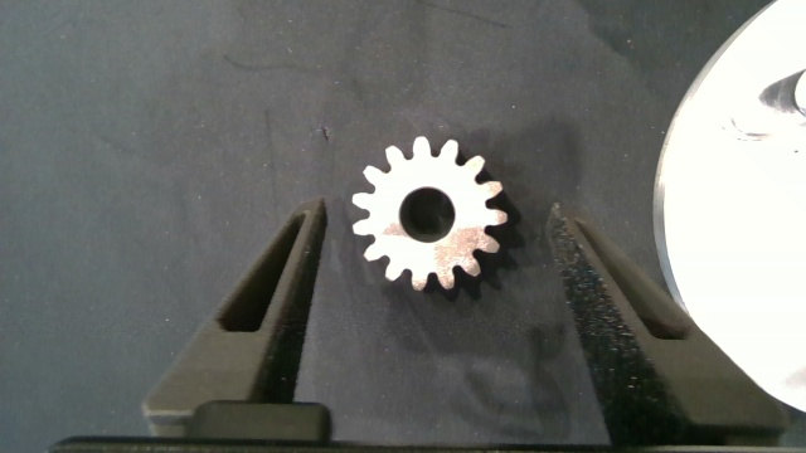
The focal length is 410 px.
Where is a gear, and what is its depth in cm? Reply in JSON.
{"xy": [430, 219], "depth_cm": 13.2}
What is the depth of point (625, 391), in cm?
7.9
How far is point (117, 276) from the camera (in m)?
0.152
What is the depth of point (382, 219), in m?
0.113
